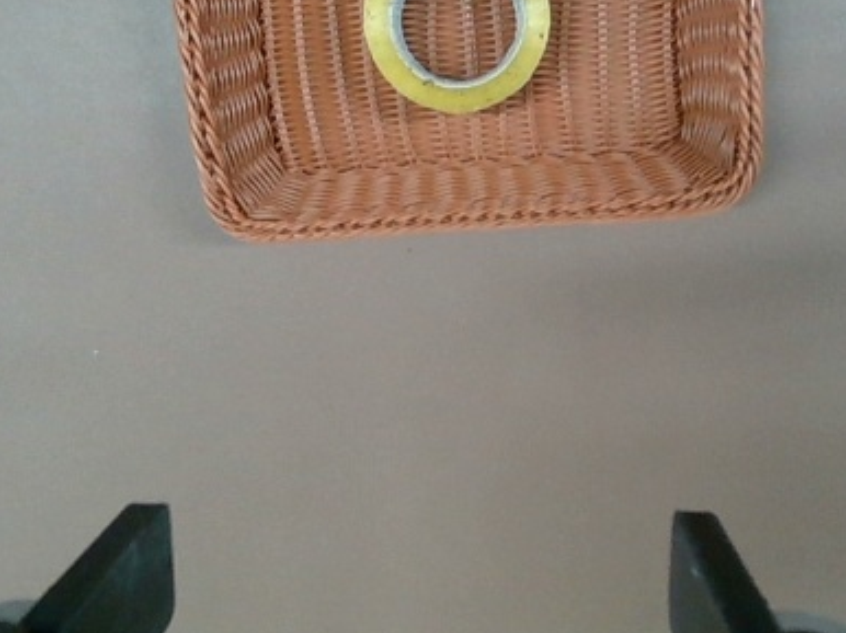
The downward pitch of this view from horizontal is 73 deg.
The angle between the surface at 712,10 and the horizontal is 70 deg.
